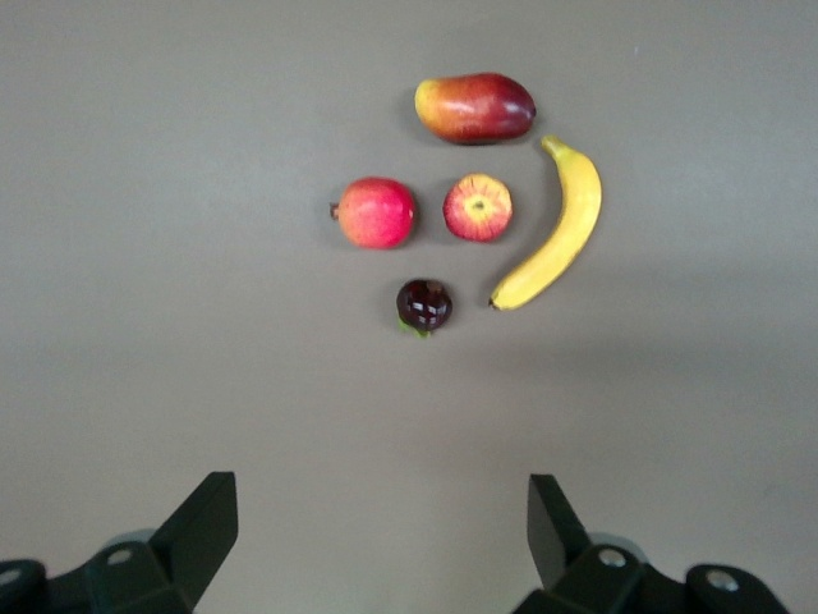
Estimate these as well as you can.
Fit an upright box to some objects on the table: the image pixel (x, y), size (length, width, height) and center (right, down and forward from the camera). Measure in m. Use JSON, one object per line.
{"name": "yellow banana", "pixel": [579, 178], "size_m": [0.187, 0.076, 0.039], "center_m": [0.152, -0.081, 0.533]}

